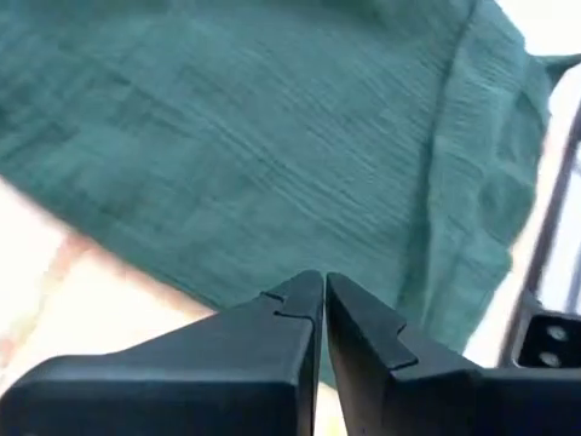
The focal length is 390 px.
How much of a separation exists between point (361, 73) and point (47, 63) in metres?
0.156

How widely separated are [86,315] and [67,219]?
1.53 inches

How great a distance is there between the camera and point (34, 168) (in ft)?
0.487

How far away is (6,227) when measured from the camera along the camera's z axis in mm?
145

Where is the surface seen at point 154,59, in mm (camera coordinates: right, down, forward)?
(-60, -70, 173)

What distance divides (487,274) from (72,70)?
0.870ft

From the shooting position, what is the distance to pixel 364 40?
23.0 centimetres

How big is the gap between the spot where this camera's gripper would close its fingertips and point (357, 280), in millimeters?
108

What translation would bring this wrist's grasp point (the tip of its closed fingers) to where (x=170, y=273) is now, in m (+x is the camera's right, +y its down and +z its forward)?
(-0.060, 0.003, 0.057)

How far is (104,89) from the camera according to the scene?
0.163 m

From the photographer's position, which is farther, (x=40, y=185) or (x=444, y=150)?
(x=444, y=150)

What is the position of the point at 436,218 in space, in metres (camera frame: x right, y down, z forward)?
(0.088, 0.000, 0.239)

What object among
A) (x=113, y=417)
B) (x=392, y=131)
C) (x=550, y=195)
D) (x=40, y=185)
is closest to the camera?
(x=113, y=417)

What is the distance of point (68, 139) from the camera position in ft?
0.508

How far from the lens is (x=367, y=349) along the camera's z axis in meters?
0.066

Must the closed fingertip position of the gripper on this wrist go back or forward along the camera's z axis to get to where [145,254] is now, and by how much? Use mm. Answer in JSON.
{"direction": "forward", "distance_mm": 53}

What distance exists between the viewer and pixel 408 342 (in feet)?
0.217

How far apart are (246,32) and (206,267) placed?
4.57 inches

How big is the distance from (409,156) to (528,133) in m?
0.136

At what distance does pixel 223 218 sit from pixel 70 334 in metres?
0.078

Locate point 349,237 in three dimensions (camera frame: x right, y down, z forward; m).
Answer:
(0.031, 0.011, 0.212)

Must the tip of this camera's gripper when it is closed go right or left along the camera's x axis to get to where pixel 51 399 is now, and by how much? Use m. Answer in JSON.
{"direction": "left", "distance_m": 0.030}

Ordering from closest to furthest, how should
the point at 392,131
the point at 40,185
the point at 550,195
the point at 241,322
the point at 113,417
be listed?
the point at 113,417 < the point at 241,322 < the point at 40,185 < the point at 392,131 < the point at 550,195

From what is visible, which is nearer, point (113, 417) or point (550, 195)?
point (113, 417)

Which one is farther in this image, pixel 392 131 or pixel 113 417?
pixel 392 131

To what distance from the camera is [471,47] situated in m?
0.274

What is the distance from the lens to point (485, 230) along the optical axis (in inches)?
10.74
